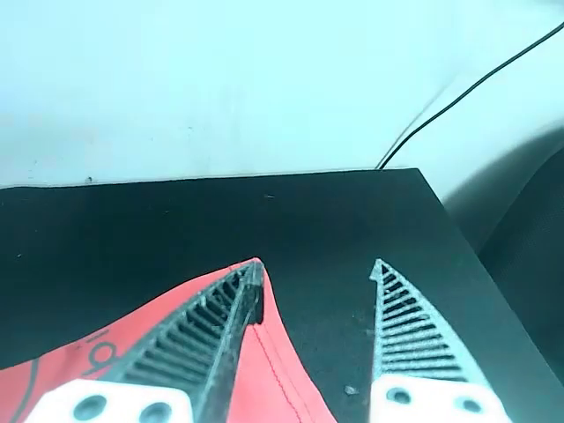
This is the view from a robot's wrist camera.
**Question:** Measure the point at x=98, y=143 to the point at x=196, y=97, straight line. I need it in centimetres.
**Answer:** Straight line: 9.2 centimetres.

**Question:** Measure the point at x=99, y=34 to the point at x=193, y=128, straight line. I need it in centimetres.
**Answer:** Straight line: 10.5 centimetres.

**Question:** Measure the point at x=543, y=104 to the point at x=506, y=311, straight line. I need it in centimetres.
**Answer:** Straight line: 25.9 centimetres.

**Question:** Is the point at x=196, y=97 further away from the camera than the point at x=543, y=104?
**Answer:** No.

**Question:** Please report the distance between the lens and the point at x=193, y=128. I need it in centimetres.
**Answer:** About 35.6 centimetres.

